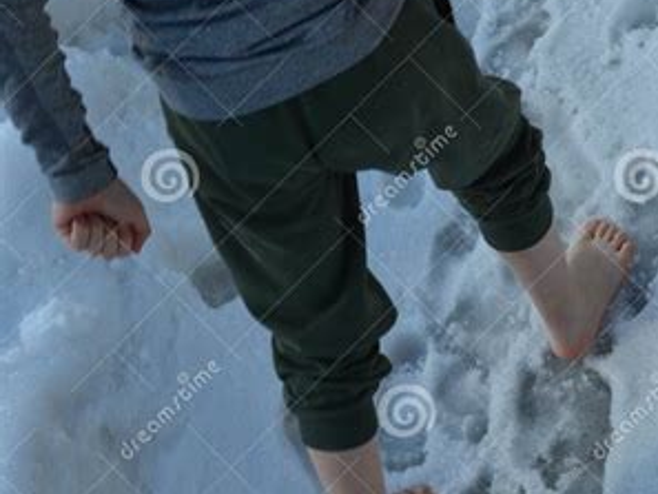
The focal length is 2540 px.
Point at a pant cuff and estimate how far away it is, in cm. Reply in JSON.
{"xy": [340, 428], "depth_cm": 330.6}
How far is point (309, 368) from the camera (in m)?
3.241
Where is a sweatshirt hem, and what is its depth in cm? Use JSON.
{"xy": [289, 65], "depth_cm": 294.3}
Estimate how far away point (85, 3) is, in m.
4.321
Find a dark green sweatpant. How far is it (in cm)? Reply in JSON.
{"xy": [320, 202], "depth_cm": 310.1}
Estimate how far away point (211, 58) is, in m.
2.929
